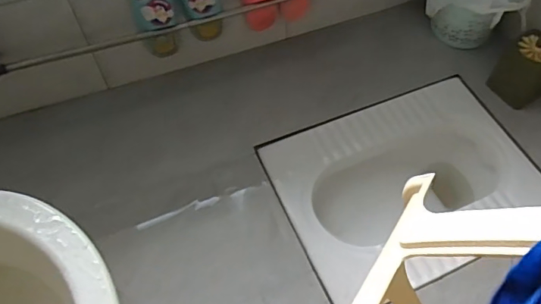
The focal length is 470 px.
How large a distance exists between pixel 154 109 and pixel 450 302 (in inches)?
31.78

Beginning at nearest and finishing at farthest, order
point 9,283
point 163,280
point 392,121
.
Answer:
point 163,280 → point 9,283 → point 392,121

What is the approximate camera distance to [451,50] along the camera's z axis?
1.21 meters

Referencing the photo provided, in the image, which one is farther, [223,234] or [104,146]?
[104,146]

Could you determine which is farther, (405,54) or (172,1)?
(405,54)

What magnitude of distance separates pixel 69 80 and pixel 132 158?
221mm

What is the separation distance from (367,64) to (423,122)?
8.47 inches

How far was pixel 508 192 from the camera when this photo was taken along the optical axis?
38.34 inches

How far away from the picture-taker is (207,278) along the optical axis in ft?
3.00

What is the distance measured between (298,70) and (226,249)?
53.0cm

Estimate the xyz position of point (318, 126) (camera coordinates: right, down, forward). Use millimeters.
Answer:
(120, -61, 1126)

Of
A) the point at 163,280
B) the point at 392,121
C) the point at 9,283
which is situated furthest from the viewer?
the point at 392,121

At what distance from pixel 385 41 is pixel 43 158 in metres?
0.89

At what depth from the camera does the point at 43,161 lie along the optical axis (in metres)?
1.17

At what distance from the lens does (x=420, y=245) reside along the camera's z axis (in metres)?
0.57

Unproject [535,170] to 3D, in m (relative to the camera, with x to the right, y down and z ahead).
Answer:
(0.622, 0.045, 1.026)

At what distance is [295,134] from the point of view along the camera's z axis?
1116 mm

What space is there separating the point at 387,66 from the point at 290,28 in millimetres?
275

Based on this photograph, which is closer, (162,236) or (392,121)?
(162,236)

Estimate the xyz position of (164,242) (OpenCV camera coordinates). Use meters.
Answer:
(-0.215, 0.188, 1.008)

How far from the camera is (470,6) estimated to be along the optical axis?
105.6cm

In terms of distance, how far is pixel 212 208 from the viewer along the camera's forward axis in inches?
41.08

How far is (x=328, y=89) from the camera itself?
122.1 centimetres
